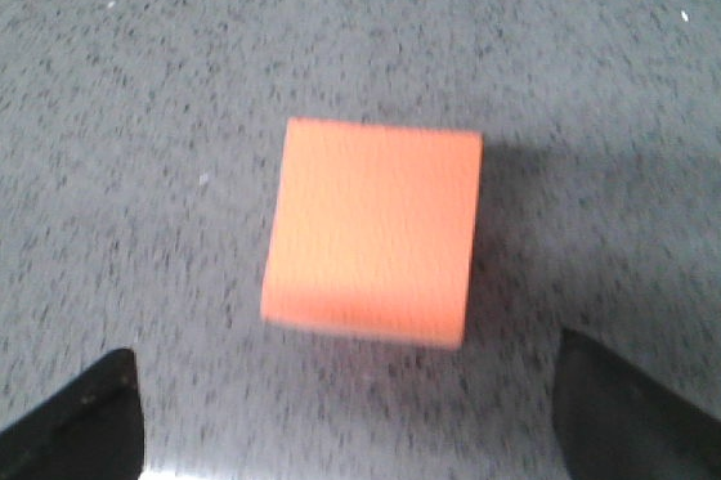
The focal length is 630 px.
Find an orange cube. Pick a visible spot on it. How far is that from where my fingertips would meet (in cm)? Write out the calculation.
Where the fingertips would meet: at (352, 387), depth ≈ 11.7 cm
Orange cube: at (372, 236), depth ≈ 19.0 cm
Forward = object depth − fingertip depth = 19.0 − 11.7 = 7.3 cm
Right of the fingertips ≈ 0.8 cm
Down from the fingertips ≈ -2.5 cm
Total distance = √(forward² + right² + down²) = √(7.3² + 0.8² + (-2.5)²) = 7.8 cm
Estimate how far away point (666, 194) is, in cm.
24.2
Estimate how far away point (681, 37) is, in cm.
25.6
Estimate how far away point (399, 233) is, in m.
0.189
